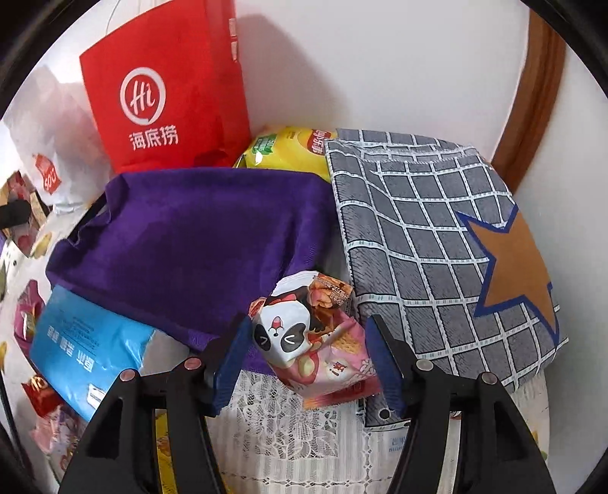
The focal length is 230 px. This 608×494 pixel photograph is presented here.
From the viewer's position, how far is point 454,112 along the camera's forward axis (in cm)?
27.8

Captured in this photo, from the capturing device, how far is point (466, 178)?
0.796 feet

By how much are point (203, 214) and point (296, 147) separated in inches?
5.83

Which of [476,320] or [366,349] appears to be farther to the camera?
[476,320]

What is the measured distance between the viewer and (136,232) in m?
0.24

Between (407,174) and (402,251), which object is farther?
(407,174)

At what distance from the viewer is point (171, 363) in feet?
0.44

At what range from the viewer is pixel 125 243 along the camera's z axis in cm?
22.7

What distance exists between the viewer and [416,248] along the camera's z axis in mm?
203

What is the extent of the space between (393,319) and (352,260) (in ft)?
0.17

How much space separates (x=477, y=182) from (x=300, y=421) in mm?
326

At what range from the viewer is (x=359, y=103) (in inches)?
11.72

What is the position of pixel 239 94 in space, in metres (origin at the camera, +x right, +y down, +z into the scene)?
(-0.098, -0.232, 0.262)

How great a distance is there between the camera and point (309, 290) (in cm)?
10.9

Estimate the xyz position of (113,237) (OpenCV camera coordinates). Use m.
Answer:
(-0.264, -0.029, 0.233)

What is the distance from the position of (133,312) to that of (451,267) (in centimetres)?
27.9

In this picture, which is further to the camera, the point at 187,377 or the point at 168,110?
the point at 168,110

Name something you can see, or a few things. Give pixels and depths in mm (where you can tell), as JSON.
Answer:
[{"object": "pink panda snack packet", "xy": [307, 338], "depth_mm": 96}, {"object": "purple cloth", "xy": [197, 244], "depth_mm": 228}, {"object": "blue tissue pack", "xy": [88, 350]}, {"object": "yellow chip bag", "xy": [288, 151], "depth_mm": 282}, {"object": "lace tablecloth", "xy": [297, 437]}, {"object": "grey checked fabric box", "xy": [430, 235], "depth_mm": 217}]
